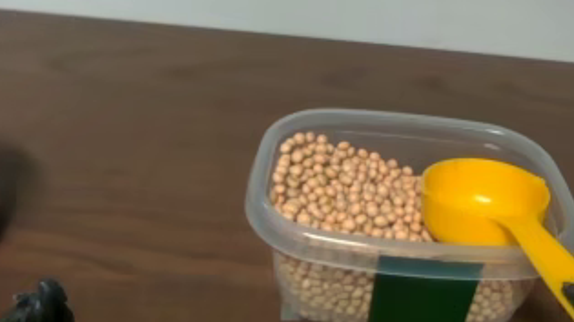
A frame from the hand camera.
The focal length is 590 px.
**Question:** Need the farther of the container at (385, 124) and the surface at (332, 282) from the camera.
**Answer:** the container at (385, 124)

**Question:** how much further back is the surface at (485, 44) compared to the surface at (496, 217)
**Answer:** ~34.0cm

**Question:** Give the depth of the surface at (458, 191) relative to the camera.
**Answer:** ~29.9cm

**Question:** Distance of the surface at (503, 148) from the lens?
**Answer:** ~32.8cm

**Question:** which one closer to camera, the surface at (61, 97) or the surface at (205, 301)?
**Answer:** the surface at (205, 301)

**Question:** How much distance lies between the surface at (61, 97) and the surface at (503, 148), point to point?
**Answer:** ~35.3cm

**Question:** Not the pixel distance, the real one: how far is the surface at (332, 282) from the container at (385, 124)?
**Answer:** ~10.8cm

